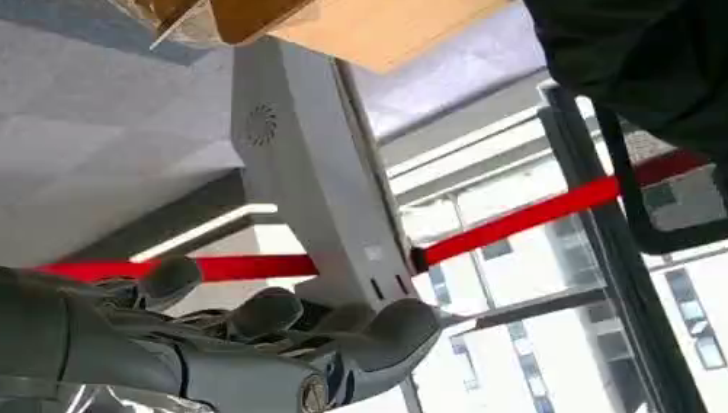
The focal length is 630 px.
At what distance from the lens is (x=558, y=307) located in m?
3.447

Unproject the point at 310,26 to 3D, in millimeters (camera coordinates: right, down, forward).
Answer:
(-43, -142, 490)

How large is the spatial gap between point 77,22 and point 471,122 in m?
2.182

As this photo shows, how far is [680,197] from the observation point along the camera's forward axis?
95.6 centimetres

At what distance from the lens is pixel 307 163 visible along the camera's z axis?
1289 mm

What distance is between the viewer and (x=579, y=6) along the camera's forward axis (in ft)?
1.700

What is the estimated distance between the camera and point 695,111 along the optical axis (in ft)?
2.037

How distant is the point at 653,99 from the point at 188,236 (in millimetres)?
3020

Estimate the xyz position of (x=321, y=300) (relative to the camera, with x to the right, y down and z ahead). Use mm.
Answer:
(-88, 185, 1268)

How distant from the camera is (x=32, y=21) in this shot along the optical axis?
149.7cm

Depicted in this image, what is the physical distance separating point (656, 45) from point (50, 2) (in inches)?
55.45

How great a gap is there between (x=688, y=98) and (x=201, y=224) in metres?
2.963

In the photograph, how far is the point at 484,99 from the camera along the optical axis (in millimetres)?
3296

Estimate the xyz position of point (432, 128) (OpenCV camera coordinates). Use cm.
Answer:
(34.9, -41.7, 341.9)

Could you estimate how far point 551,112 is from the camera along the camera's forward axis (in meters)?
3.366

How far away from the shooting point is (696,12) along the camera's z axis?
587mm

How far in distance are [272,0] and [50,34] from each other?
1.649m
